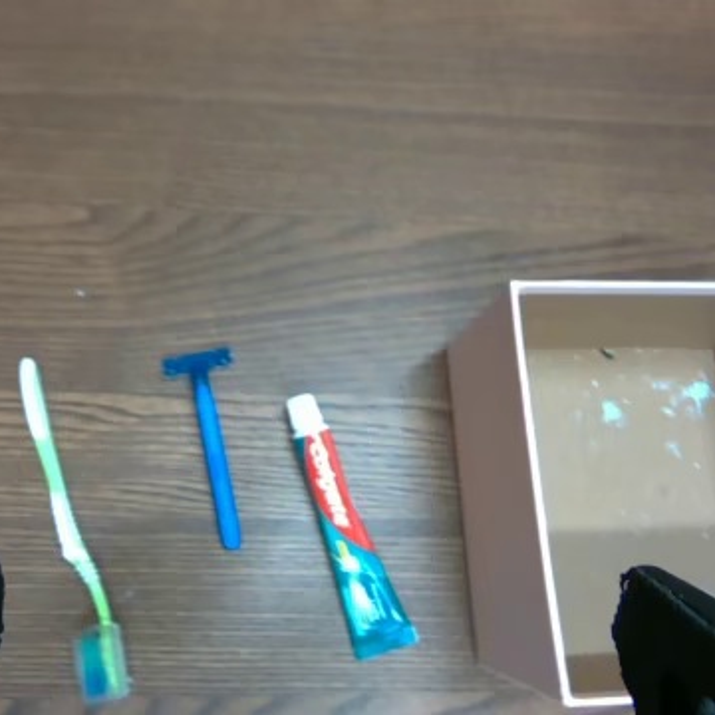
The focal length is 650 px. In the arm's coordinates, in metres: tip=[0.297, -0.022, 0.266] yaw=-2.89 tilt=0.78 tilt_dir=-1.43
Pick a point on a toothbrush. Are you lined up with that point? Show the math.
Toothbrush: at (98, 646)
Going straight down, the gripper lands at: (247, 572)
Gap right in the picture ≈ -0.075 m
Gap up in the picture ≈ -0.038 m
Picture right, in the arm's axes = (cos(yaw), sin(yaw)) = (cos(-2.89), sin(-2.89)) = (-0.969, -0.249)
Picture up, in the arm's axes = (-sin(yaw), cos(yaw)) = (0.249, -0.969)
Move = gap right · picture right + gap up · picture up = -0.075 · (-0.969, -0.249) + (-0.038) · (0.249, -0.969) = (0.063, 0.055) m
Target = tip + move = (0.297, -0.022) + (0.063, 0.055) = (0.360, 0.033) m
Distance to move = √(0.063² + 0.055²) = 0.084 m
Lined up (within 0.02 m)? 0.084 ≥ 0.02, so no
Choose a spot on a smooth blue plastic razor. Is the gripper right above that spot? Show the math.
Smooth blue plastic razor: at (195, 364)
Going straight down, the gripper lands at: (247, 572)
Gap right in the picture ≈ -0.035 m
Gap up in the picture ≈ 0.115 m
Picture right, in the arm's axes = (cos(yaw), sin(yaw)) = (cos(-2.89), sin(-2.89)) = (-0.969, -0.249)
Picture up, in the arm's axes = (-sin(yaw), cos(yaw)) = (0.249, -0.969)
Move = gap right · picture right + gap up · picture up = -0.035 · (-0.969, -0.249) + 0.115 · (0.249, -0.969) = (0.063, -0.103) m
Target = tip + move = (0.297, -0.022) + (0.063, -0.103) = (0.360, -0.125) m
Distance to move = √(0.063² + (-0.103)²) = 0.121 m
Lined up (within 0.02 m)? 0.121 ≥ 0.02, so no
